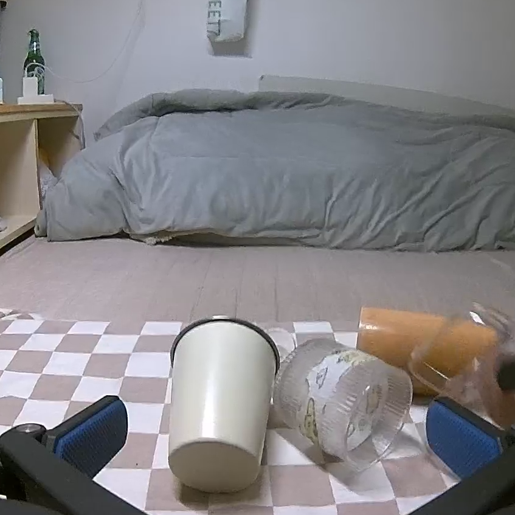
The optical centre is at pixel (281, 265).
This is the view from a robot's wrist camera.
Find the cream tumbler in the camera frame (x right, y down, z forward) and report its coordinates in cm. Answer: (-3.8, 4.5, 31.1)
